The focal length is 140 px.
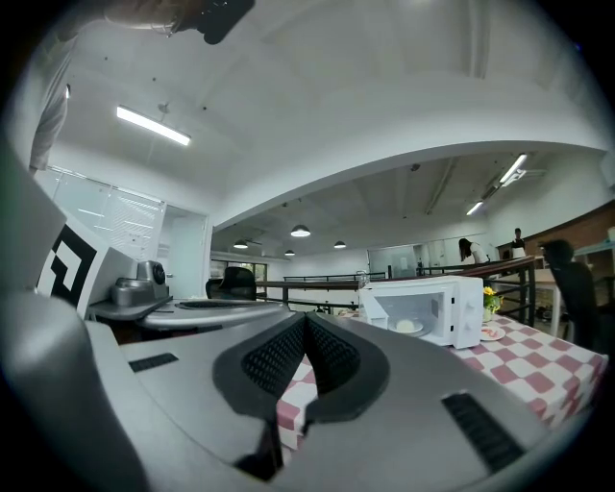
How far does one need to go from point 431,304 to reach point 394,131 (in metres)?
1.723

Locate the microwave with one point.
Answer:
(453, 308)

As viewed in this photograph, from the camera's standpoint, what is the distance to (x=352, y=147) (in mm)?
1467

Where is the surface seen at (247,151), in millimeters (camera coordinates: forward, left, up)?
(2595, 1276, 1933)

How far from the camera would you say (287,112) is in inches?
74.43

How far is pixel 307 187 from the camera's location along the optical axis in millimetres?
1784

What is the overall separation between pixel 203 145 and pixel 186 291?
2975 millimetres

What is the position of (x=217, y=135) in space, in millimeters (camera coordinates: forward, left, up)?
(2096, 1726, 2068)

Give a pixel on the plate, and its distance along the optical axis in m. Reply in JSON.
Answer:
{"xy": [408, 327], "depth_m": 0.490}

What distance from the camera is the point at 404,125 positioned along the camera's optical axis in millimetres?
1167

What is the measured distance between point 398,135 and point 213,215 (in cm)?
358.5

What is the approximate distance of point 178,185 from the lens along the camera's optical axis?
2.285 m

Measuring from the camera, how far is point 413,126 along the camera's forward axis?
110.9 cm

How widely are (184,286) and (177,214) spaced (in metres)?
1.545

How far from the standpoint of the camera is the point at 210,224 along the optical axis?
2.832 meters

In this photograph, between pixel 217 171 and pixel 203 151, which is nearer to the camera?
pixel 203 151

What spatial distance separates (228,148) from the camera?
2442mm

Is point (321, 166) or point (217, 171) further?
point (217, 171)

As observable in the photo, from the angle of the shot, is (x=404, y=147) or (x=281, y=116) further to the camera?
(x=281, y=116)
